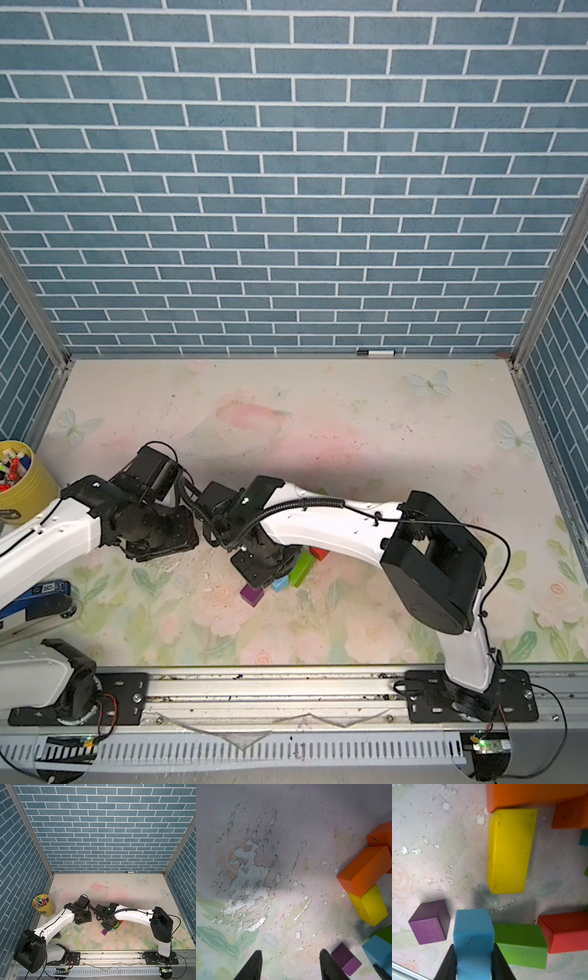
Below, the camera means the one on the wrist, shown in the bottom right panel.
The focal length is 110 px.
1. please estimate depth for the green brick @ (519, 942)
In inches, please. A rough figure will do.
5
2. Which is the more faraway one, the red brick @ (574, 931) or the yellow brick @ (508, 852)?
red brick
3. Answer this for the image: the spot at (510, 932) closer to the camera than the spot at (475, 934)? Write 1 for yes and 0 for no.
0
